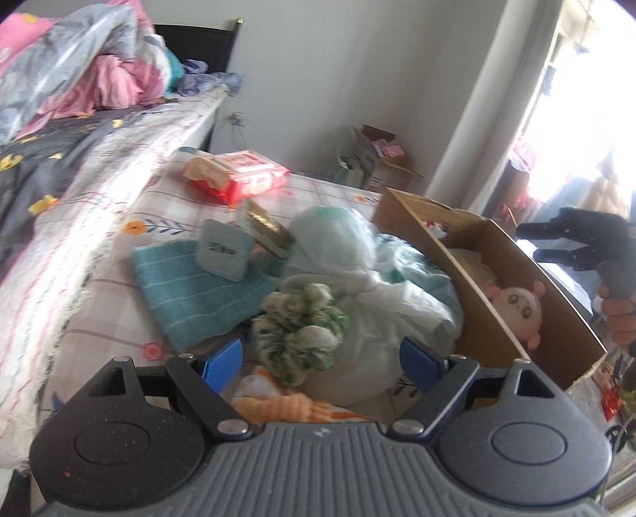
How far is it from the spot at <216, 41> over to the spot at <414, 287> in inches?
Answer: Somewhere around 75.3 in.
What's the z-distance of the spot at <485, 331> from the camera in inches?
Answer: Maybe 10.4 in.
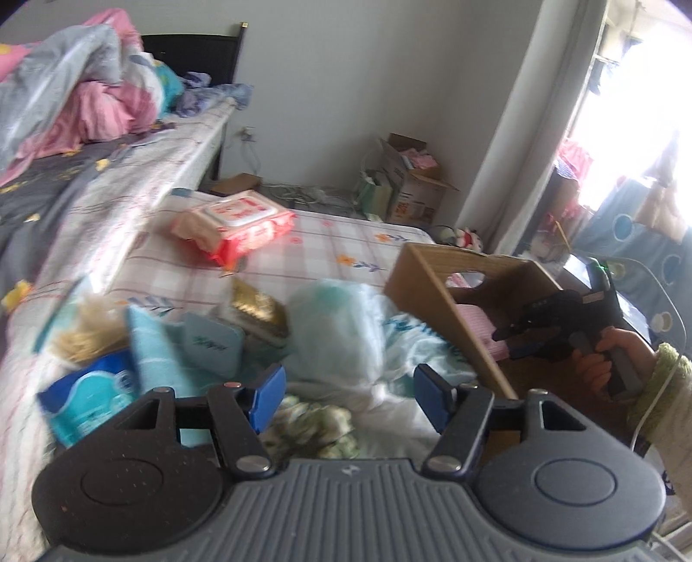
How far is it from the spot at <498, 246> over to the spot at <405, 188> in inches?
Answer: Somewhere around 25.1 in.
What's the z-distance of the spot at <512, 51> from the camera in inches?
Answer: Maybe 47.2 in.
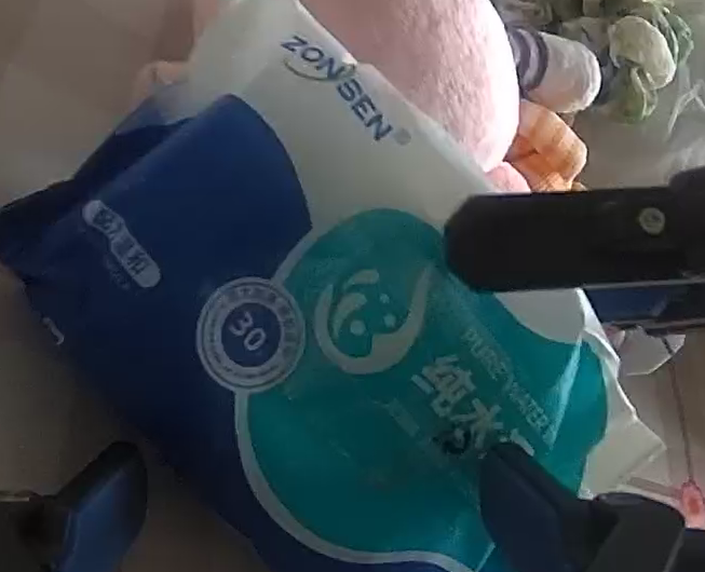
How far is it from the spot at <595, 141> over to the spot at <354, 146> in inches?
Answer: Somewhere around 6.7 in.
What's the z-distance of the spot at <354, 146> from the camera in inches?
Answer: Maybe 5.7 in.
